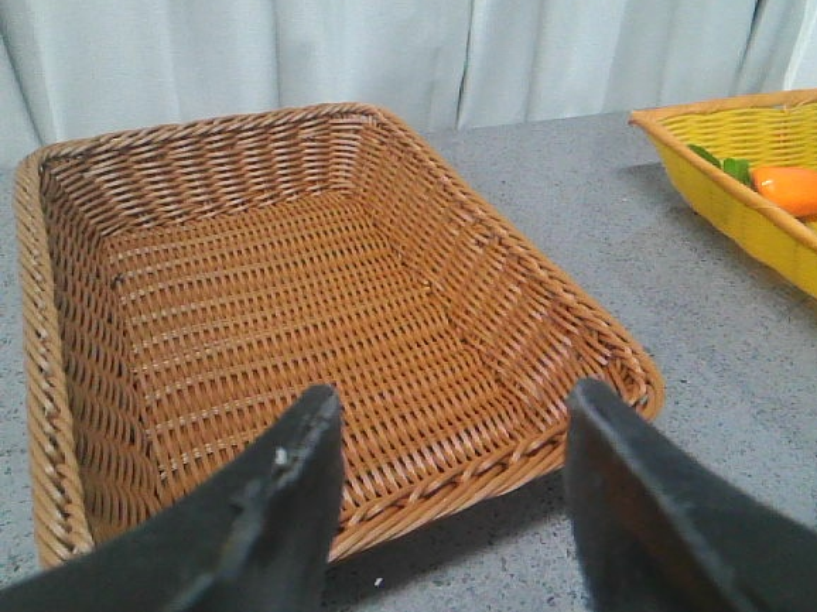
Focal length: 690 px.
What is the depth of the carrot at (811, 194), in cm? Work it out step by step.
Physical span ≈ 3.3 cm
Opposite edges: (809, 215), (815, 172)
Span in the image = √((815 - 809)² + (215 - 172)²) = 43 px
Distance = focal length × physical span / span in the image = 690 × 3.3 / 43 = 53.0 cm
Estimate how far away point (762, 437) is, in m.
0.369
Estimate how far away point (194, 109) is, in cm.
55.7
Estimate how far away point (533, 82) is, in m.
0.676
